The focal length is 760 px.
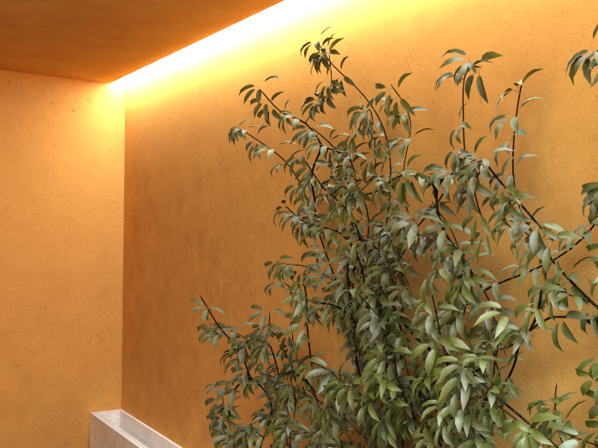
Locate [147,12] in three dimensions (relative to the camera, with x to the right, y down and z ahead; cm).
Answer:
(-79, -111, 404)

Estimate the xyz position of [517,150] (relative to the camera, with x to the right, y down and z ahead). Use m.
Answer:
(0.76, -0.26, 2.64)

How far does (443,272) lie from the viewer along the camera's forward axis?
7.05ft

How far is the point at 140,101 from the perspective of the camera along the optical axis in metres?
5.82

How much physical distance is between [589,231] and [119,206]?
453 centimetres

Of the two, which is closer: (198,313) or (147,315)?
(198,313)

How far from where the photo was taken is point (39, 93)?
5775 mm

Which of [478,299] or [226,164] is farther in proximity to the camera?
[226,164]

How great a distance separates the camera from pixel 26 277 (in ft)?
18.8

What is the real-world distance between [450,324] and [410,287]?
0.47m

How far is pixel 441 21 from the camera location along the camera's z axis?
2.98 metres

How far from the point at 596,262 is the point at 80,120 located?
15.2 feet

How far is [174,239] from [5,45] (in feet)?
5.33

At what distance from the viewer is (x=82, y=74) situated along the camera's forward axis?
225 inches

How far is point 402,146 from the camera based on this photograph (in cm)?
267

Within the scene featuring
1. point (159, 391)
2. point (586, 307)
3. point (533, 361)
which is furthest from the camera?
point (159, 391)

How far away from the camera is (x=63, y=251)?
19.3 ft

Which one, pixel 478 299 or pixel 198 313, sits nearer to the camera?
pixel 478 299

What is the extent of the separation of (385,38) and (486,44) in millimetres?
612

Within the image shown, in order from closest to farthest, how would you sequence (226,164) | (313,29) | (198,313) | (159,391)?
(313,29), (226,164), (198,313), (159,391)

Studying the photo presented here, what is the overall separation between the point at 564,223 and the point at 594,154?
0.24 m

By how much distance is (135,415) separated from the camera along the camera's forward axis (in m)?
5.82

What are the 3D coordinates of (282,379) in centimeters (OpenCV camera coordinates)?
(-7, 65, 317)
